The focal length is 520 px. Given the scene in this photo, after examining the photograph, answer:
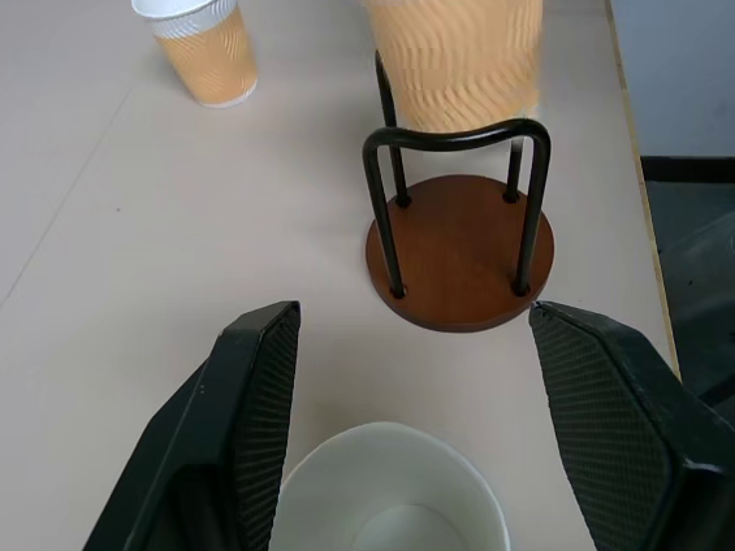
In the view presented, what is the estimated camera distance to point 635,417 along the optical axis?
0.065m

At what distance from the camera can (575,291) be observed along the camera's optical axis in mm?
272

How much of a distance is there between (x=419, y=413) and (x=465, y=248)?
0.095m

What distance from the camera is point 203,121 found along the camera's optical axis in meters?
0.400

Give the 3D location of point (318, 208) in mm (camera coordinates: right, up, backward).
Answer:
(-32, 43, -332)

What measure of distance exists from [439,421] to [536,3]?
0.180 meters

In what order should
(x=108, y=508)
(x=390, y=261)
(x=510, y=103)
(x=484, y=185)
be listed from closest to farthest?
(x=108, y=508)
(x=510, y=103)
(x=390, y=261)
(x=484, y=185)

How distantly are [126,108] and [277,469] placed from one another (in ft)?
1.402

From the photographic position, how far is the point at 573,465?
87 mm

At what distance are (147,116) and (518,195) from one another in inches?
11.92

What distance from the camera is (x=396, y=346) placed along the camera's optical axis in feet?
0.895

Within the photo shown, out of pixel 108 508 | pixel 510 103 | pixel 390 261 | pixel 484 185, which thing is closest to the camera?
pixel 108 508

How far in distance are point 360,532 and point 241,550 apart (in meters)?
0.173

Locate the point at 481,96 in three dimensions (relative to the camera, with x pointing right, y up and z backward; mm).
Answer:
(41, 65, -186)

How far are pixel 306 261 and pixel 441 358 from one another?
4.00 inches

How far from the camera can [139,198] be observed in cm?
36.5

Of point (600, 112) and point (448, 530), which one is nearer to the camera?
point (448, 530)

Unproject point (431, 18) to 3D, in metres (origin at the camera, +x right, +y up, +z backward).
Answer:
(0.020, 0.082, -0.163)

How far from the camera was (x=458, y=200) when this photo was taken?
12.10 inches

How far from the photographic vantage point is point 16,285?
0.340m

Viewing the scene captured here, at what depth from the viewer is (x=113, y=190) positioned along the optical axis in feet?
1.227

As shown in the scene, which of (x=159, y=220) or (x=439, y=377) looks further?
(x=159, y=220)

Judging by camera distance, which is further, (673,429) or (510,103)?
(510,103)
